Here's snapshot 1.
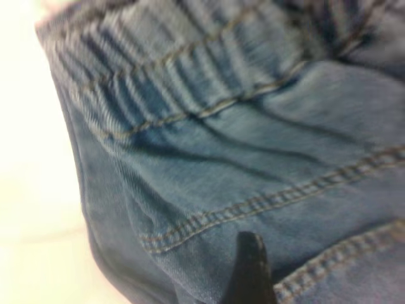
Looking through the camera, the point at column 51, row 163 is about 255 mm away.
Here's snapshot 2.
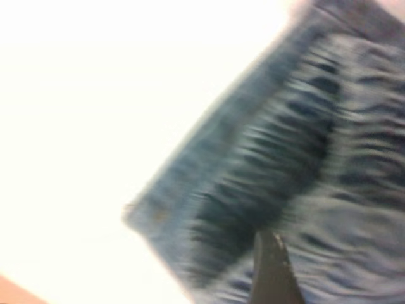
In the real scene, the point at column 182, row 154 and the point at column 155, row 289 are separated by 106 mm, point to point.
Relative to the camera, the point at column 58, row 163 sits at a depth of 249 mm.
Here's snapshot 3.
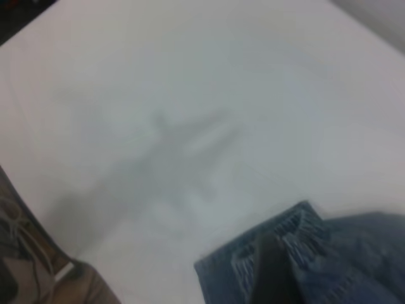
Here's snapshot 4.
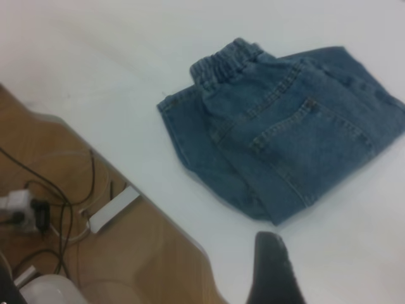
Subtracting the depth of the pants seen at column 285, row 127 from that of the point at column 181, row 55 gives 186 mm.
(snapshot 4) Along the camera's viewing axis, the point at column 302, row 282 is 401 mm out.
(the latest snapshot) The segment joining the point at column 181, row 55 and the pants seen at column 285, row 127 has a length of 257 mm.
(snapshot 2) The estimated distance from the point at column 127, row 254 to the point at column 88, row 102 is 107 mm.
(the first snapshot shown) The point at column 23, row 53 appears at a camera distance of 236 mm.
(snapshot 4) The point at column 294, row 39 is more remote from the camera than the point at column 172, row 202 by 139 mm.
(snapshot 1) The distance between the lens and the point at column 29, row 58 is 236 mm.
